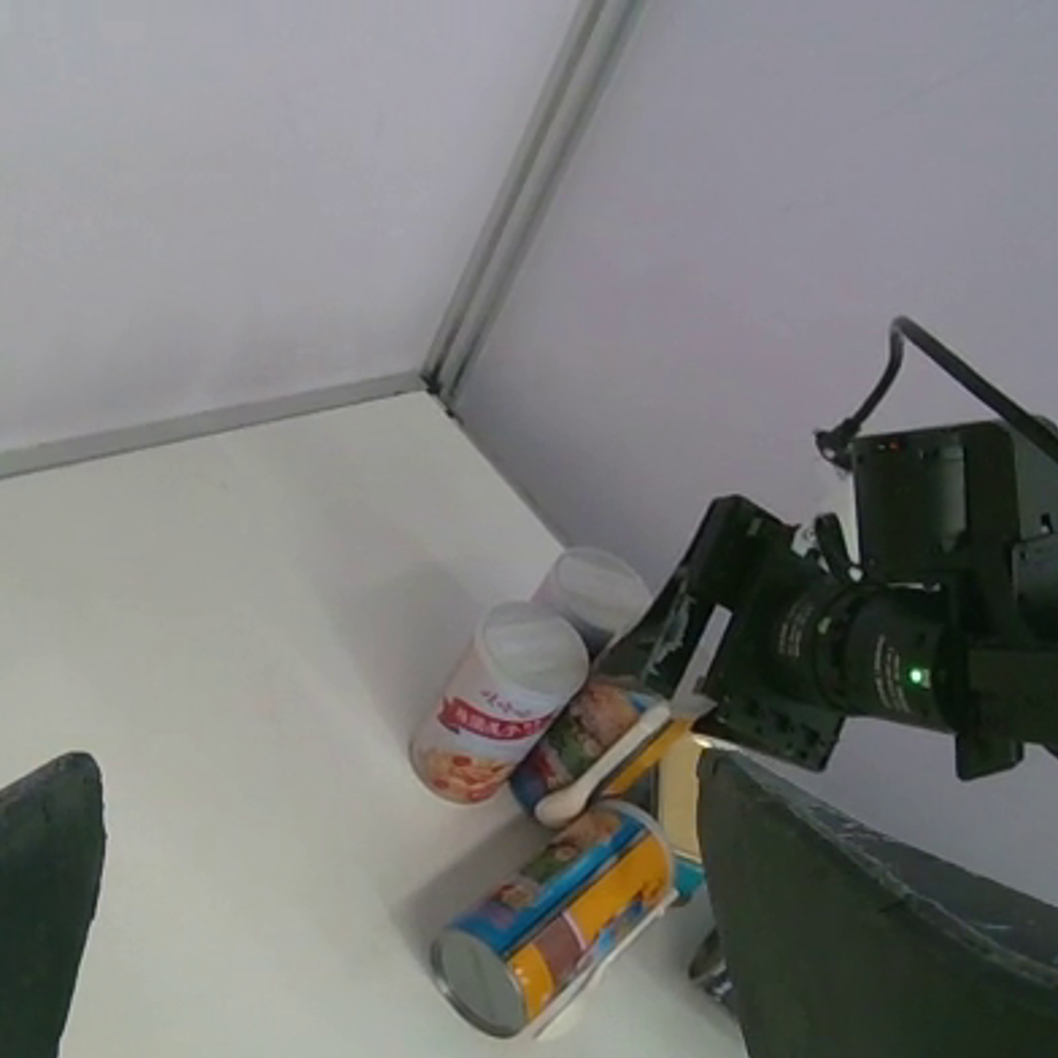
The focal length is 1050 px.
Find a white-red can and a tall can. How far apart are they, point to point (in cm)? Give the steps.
White-red can: pixel (522, 667), depth ~ 56.8 cm
Tall can: pixel (546, 929), depth ~ 53.8 cm
Offset in the image plane ~ 13.4 cm
Depth offset = 56.8 - 53.8 = 3.0 cm
Straight-line distance = sqrt(offset in the image plane**2 + depth offset**2) = sqrt(13.4**2 + 3.0**2) = 13.7 cm
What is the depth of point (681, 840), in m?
0.625
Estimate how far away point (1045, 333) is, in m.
0.582
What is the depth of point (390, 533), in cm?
77.6
